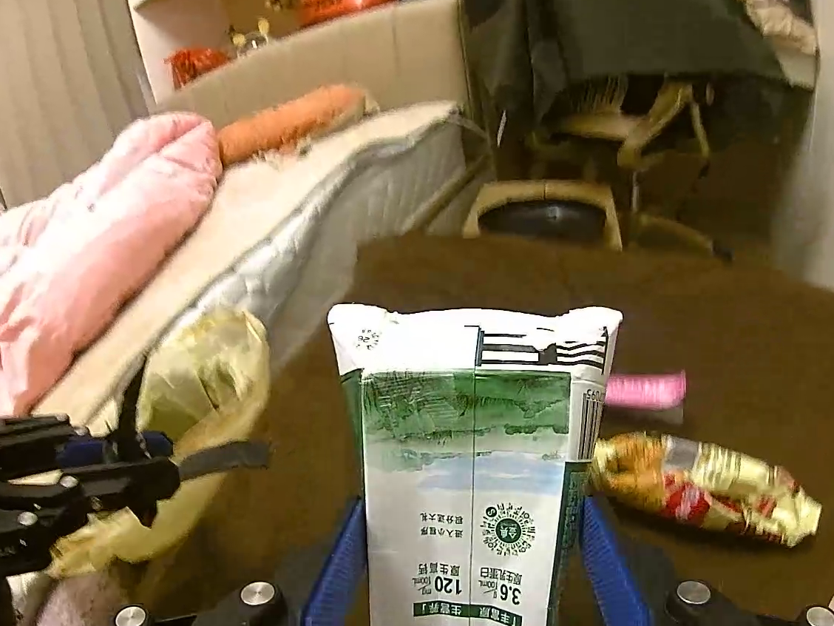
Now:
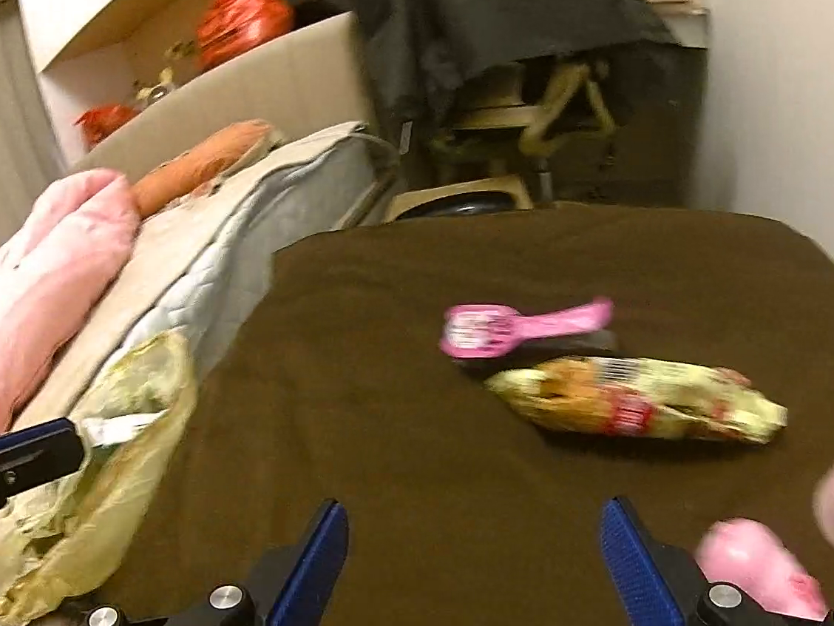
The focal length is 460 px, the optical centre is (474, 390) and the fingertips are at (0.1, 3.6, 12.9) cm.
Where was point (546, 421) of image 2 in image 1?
[610, 495]
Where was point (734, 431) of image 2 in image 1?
[770, 533]
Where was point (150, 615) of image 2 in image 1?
[179, 613]
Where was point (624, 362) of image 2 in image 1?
[689, 446]
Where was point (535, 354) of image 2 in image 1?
[610, 420]
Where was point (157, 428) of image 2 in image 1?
[228, 413]
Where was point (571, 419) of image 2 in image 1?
[632, 498]
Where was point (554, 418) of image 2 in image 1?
[617, 493]
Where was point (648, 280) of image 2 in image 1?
[724, 350]
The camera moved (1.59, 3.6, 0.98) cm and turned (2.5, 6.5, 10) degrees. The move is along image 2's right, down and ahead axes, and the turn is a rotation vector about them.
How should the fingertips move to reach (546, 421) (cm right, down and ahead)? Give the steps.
Match in image 1: (610, 495)
Lens distortion: small
With the camera's turn undone = (610, 495) rotated by (-2.5, -6.5, -10) degrees = (574, 493)
Parallax in y = 493 - 421 = 72 px
Pixels from centre = 493 - 390 = 103 px
Depth = (focal length × move down - pixels from centre × move ahead) / parallax = (460 × 3.6 - 103 × 0.98) / 72 = (1656 - 100.94) / 72 = 1555.06 / 72 = 21.6 cm
Right of the camera = (x - centre x) × depth / focal length = (546 - 474) × 21.6 / 460 = 3.4 cm
Down from the camera = (y - centre y) × depth / focal length = (421 - 390) × 21.6 / 460 = 1.5 cm
Offset = (right, down, depth) - fingertips = (3.4, 1.5, 21.6) - (0.1, 3.6, 12.9) = (3.3, -2.1, 8.7) cm
Would closing now pinch that exact spot? no
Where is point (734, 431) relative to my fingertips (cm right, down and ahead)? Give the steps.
Match in image 1: (770, 533)
Lens distortion: too large to triangulate
Depth by eye ≈ 19.6 cm
Right of the camera ≈ 12.6 cm
Down from the camera ≈ 2.0 cm
Offset = (right, down, depth) - fingertips = (12.6, 2.0, 19.6) - (0.1, 3.6, 12.9) = (12.5, -1.6, 6.7) cm
Would closing now pinch that exact spot? no
